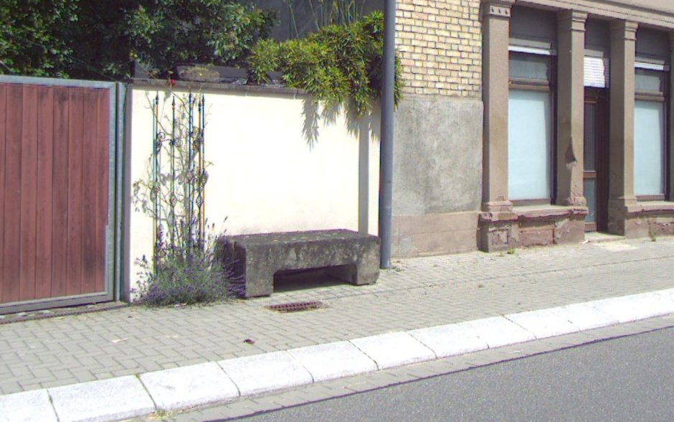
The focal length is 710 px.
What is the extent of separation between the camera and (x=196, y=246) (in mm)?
6802

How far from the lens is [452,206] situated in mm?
8930

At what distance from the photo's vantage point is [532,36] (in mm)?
9981

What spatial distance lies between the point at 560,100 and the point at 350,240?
474 centimetres

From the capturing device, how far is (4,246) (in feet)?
19.0

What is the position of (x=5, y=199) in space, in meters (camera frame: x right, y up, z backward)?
(-2.74, 0.09, -5.74)

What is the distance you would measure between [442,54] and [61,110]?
4.67 meters

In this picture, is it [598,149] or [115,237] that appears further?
[598,149]

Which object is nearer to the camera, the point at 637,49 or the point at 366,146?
the point at 366,146

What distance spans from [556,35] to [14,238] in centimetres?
774

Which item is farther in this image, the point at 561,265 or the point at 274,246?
the point at 561,265

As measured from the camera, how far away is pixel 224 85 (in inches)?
268

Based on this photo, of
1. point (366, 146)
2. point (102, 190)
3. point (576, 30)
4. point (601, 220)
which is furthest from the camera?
point (601, 220)

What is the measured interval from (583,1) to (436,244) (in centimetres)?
427

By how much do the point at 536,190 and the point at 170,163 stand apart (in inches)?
233

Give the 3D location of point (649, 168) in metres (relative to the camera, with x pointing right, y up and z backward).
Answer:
(5.19, 0.70, -11.99)

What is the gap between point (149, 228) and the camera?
644 cm

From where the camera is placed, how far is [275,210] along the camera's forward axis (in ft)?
23.9

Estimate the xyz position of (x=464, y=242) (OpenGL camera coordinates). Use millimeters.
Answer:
(1608, -369, -9104)

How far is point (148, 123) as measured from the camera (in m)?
6.34

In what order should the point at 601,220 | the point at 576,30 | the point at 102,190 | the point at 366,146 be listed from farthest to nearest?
the point at 601,220 → the point at 576,30 → the point at 366,146 → the point at 102,190

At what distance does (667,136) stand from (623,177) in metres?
1.62

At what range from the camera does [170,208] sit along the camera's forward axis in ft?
21.5
